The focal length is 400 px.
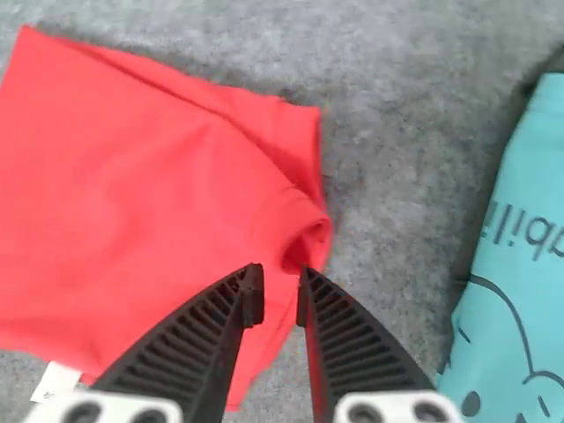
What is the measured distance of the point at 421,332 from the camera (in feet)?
0.708

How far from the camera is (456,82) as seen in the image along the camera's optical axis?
202mm

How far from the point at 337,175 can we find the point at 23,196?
16.1 centimetres

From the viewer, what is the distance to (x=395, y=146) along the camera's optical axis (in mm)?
205

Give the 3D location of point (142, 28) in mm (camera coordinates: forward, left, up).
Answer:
(201, 75, 93)

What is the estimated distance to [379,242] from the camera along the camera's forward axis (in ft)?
0.692

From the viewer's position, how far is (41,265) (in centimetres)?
20.5

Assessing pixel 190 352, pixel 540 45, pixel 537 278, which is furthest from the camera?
pixel 540 45

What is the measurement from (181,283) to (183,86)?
99 mm

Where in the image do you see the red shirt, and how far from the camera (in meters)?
(132, 176), 0.199 meters

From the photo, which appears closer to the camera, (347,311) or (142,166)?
(347,311)

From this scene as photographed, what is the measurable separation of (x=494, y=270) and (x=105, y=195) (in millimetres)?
187

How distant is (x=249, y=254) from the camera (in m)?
0.199

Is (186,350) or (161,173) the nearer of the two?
(186,350)

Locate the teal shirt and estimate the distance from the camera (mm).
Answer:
(511, 246), 174 mm

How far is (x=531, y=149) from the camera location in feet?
0.570

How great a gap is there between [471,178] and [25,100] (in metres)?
0.230

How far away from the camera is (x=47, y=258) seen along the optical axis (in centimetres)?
20.5

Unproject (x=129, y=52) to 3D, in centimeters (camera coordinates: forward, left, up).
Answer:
(20.2, 8.2, 8.1)
